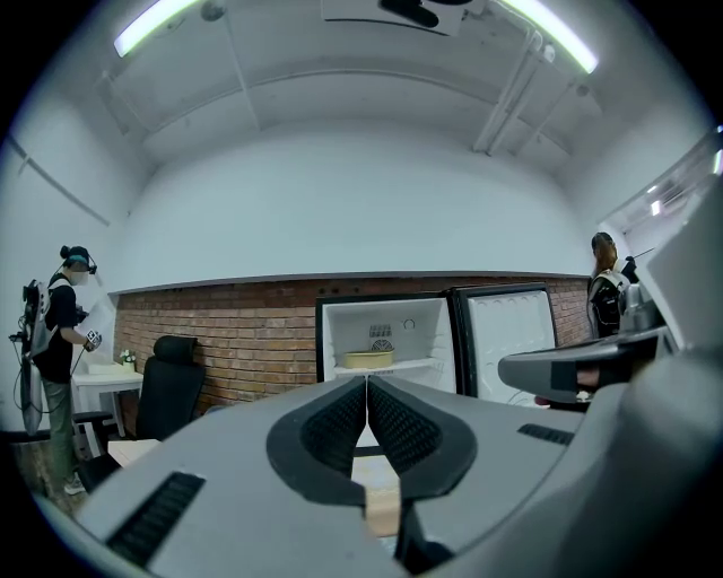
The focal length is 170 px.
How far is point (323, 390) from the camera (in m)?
0.09
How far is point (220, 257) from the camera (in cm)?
82.6
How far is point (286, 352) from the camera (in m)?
0.85
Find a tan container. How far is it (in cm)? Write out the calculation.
Pixel: (359, 360)
Endpoints: (344, 361), (392, 359)
Size in pixels = sqrt((392 - 344)**2 + (361 - 359)**2) = 48 px
True size ~ 15.6 cm
Distance = focal length * true size / size in pixels = 170 * 15.6 / 48 = 55.2 cm
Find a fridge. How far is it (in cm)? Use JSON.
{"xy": [450, 338], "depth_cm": 48.0}
